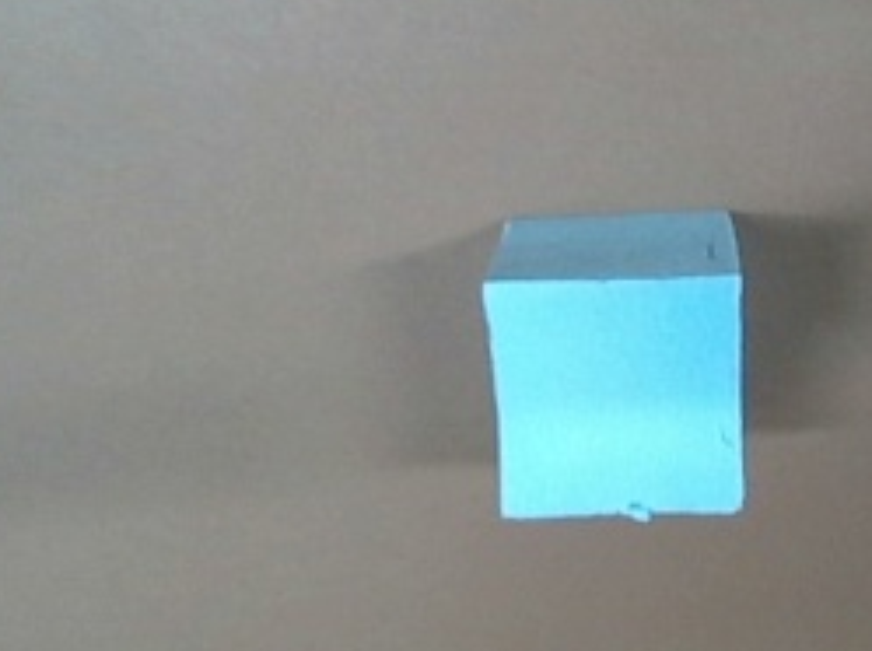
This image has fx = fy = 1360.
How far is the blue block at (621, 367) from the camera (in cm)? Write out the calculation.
Actual span ≈ 5.9 cm
Edge pixels: (490, 373), (742, 363)
Span in the image = √((742 − 490)² + (373 − 363)²) = 252 px
Distance from the camera = focal length × actual span ÷ span in the image = 1360 × 5.9 ÷ 252 = 31.8 cm
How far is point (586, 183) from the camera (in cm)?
36.3
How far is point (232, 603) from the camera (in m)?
0.401
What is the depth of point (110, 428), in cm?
38.6
